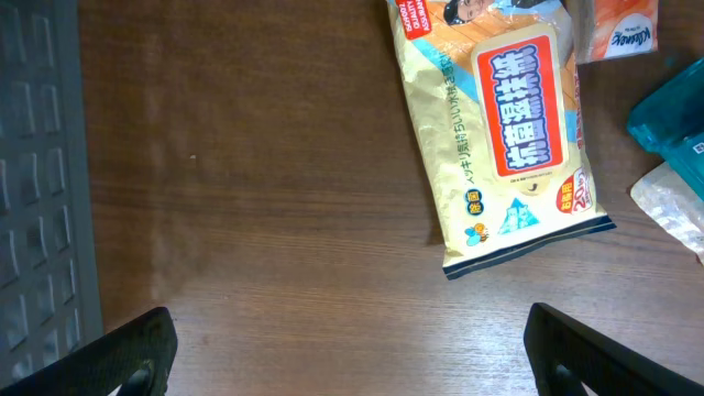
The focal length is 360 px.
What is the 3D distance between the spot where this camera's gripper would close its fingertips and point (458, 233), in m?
0.193

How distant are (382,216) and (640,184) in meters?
0.214

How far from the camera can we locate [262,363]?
31.4 cm

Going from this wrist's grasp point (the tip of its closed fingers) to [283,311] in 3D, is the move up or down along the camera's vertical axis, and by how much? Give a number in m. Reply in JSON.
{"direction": "down", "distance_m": 0.063}

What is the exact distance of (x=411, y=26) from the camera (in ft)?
0.742

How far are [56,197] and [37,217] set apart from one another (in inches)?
0.89

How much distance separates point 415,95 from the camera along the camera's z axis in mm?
252

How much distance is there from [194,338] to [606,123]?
15.09 inches

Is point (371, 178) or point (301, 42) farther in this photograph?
point (371, 178)

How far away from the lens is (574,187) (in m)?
0.249

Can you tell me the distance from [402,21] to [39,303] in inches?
11.15

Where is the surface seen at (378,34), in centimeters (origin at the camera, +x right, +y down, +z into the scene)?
(1.9, -11.8, 25.6)

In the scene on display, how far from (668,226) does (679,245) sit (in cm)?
5.6

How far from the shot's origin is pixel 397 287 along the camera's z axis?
0.996 ft

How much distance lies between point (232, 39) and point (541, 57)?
208 millimetres

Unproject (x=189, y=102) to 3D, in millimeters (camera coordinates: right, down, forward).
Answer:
(-119, -70, 260)

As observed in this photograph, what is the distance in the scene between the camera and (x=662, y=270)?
313mm

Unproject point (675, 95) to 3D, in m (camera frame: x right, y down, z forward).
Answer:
(0.237, -0.076, 0.259)

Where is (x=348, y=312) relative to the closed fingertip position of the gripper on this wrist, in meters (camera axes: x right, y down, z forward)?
(-0.002, 0.064, 0.212)

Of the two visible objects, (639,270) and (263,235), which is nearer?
(263,235)

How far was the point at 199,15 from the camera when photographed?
247mm

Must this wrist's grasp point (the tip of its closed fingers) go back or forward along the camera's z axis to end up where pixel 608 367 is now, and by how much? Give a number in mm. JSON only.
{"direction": "back", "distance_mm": 29}

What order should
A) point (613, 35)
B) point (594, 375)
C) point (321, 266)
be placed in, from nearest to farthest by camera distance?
1. point (594, 375)
2. point (613, 35)
3. point (321, 266)

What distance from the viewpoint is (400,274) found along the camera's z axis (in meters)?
0.301

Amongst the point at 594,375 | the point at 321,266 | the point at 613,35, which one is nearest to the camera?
the point at 594,375

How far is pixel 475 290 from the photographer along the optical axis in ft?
1.012

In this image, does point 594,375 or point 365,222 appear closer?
point 594,375
